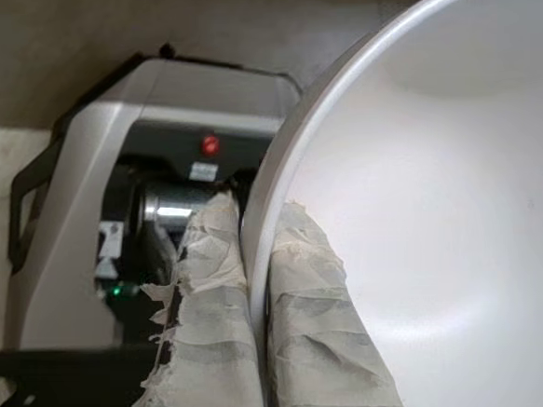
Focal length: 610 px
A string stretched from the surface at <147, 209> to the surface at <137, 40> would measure 13.7in.
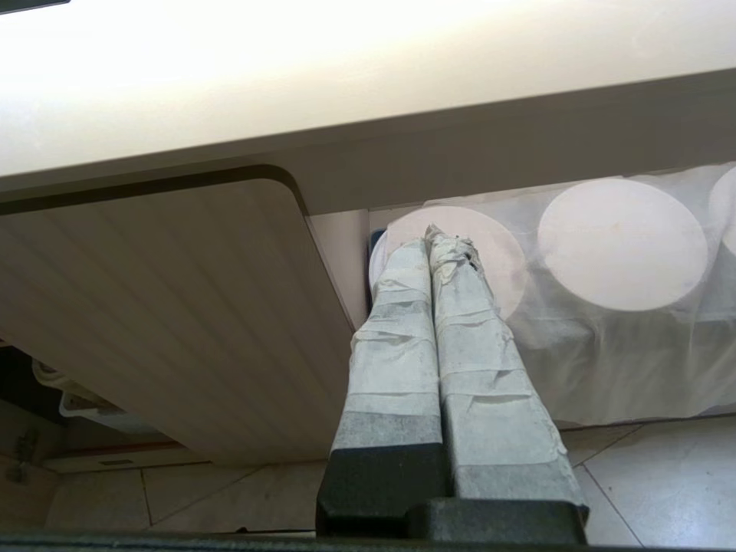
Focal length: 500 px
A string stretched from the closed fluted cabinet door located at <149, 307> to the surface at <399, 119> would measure 14.5in.
